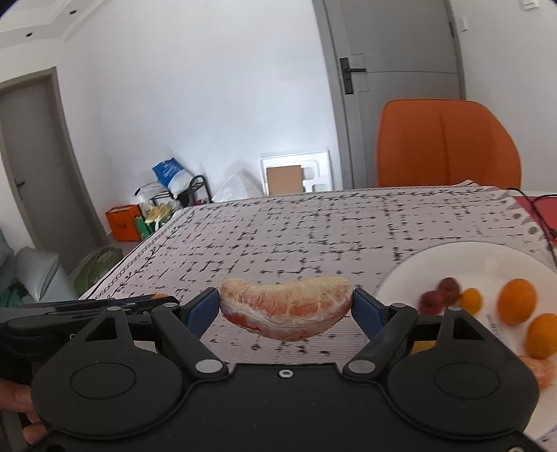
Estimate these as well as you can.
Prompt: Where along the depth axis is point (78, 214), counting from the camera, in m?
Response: 2.00

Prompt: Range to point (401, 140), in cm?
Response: 59

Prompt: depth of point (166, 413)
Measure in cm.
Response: 4

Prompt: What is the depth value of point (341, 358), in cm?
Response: 19

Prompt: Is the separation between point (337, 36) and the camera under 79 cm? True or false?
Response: False

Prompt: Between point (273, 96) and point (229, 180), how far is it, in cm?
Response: 62

